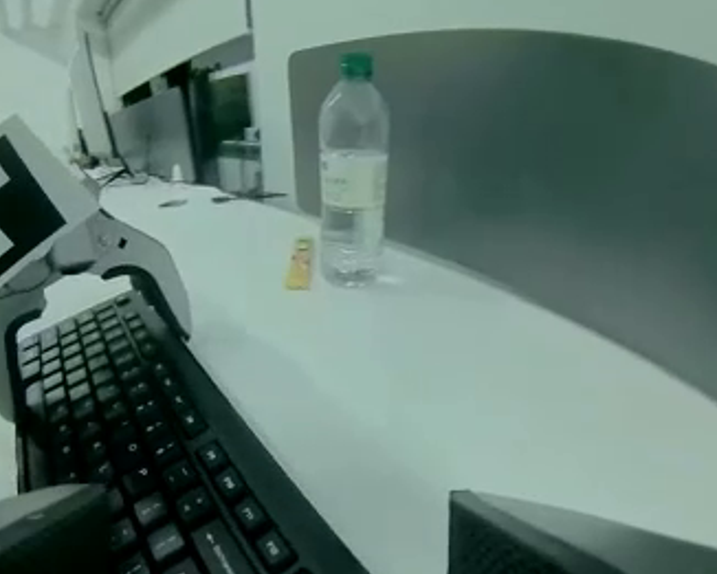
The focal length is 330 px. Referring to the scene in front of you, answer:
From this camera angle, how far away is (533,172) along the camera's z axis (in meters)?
0.294

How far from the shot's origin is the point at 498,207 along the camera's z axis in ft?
1.073

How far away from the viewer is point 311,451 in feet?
0.584

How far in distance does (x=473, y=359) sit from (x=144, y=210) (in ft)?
2.280

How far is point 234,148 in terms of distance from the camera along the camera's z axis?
1081 mm

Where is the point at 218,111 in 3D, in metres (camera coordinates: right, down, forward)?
(-0.475, -0.654, 1.080)

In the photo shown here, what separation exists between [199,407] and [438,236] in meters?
0.308

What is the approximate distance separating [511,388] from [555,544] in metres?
0.209

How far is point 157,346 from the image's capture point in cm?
20.9

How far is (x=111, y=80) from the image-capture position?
1.827 m

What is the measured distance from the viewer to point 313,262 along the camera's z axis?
1.313 ft

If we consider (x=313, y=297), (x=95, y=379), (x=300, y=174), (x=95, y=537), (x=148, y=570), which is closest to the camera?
(x=95, y=537)

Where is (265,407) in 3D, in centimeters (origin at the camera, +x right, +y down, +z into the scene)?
(-6.0, 8.0, 20.3)

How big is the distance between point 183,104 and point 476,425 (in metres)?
0.850

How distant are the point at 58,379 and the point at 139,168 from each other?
113.4 cm

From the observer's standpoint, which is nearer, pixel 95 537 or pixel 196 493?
pixel 95 537

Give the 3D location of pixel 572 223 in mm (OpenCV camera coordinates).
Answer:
(192, -59, 285)

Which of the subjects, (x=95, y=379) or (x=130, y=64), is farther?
(x=130, y=64)

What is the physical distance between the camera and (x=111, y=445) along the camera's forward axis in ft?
0.432

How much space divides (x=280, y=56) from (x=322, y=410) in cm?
93.9

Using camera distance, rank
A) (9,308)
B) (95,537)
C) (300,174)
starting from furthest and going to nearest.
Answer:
(300,174) > (9,308) > (95,537)

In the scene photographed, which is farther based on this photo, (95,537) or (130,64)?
(130,64)

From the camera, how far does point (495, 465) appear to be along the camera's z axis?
18.0 centimetres
